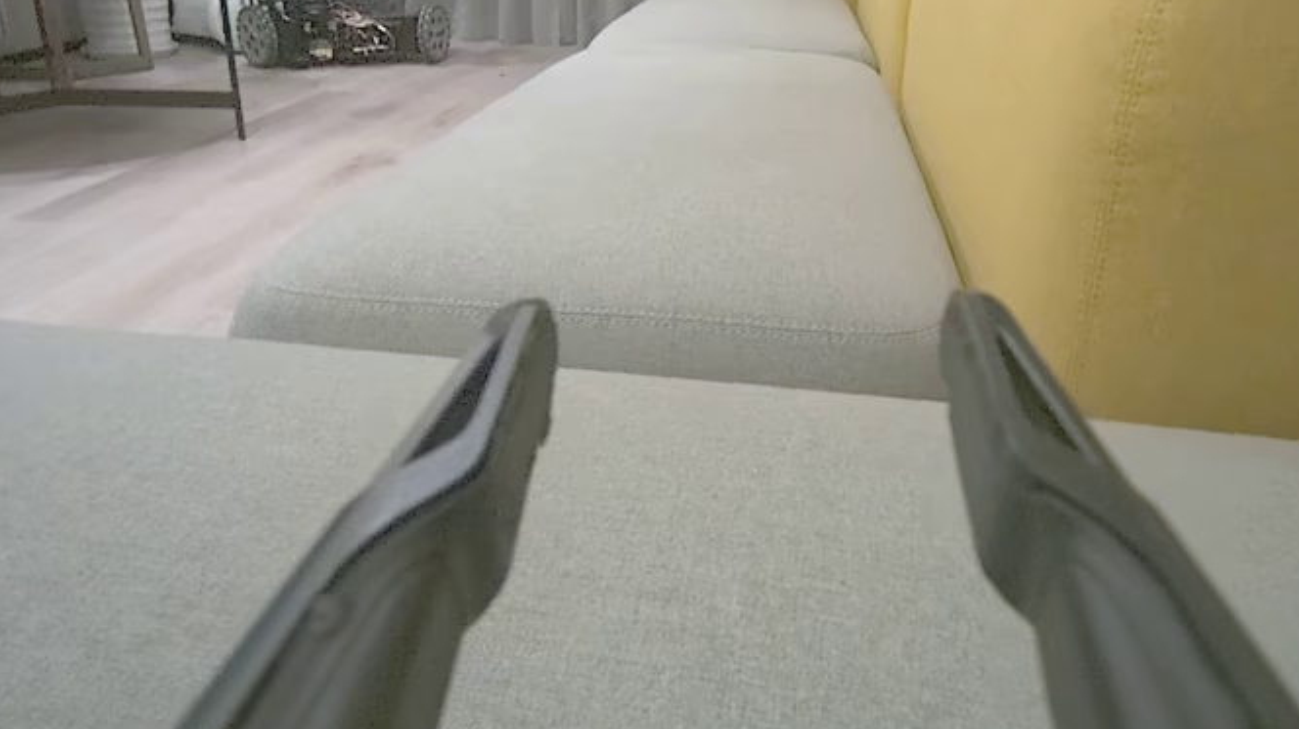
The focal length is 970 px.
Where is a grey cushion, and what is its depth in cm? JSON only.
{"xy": [677, 188], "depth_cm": 84.0}
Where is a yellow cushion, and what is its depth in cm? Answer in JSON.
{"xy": [1276, 18], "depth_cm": 52.2}
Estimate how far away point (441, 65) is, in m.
3.407
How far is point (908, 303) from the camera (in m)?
0.706
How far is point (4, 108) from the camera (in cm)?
239.7
